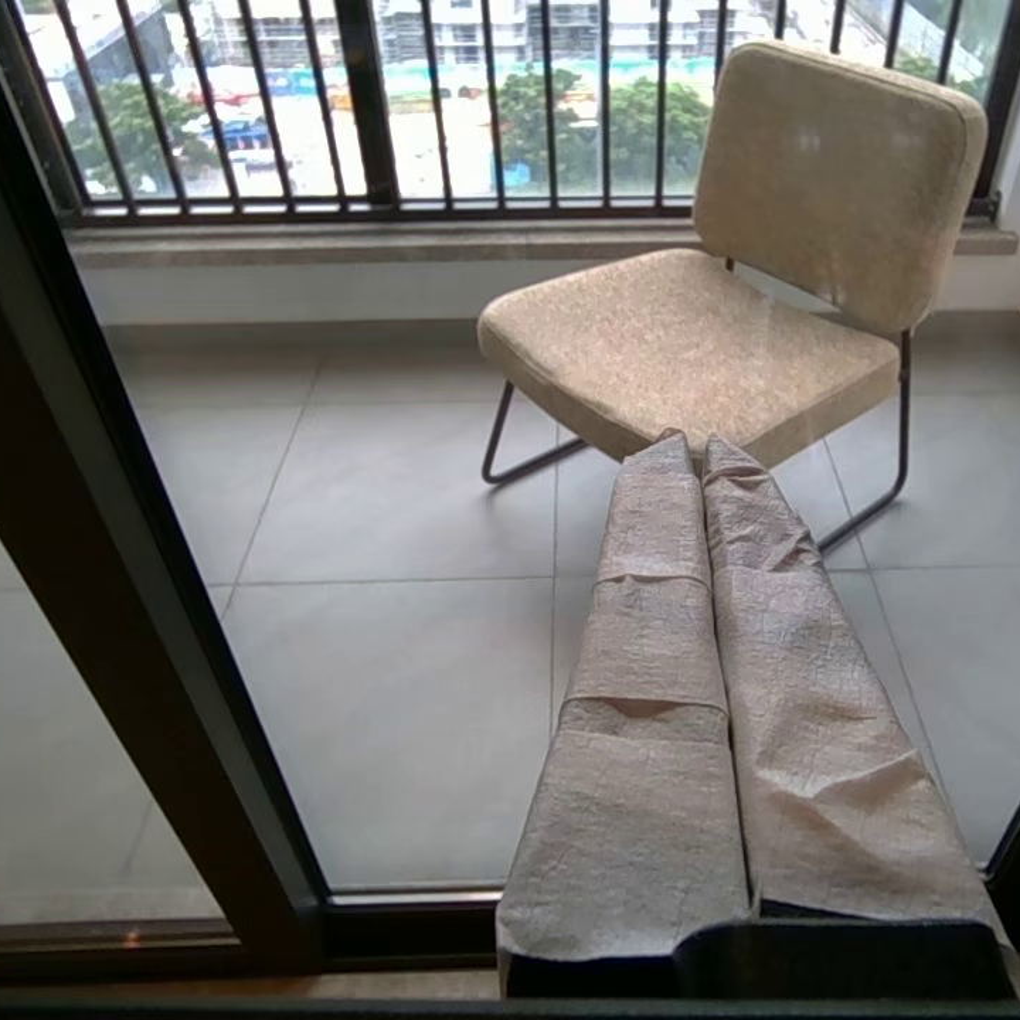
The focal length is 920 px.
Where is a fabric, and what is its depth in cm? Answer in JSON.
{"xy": [846, 146], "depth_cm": 151.5}
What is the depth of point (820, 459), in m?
1.967
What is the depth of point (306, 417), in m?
2.066
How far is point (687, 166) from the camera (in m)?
2.114
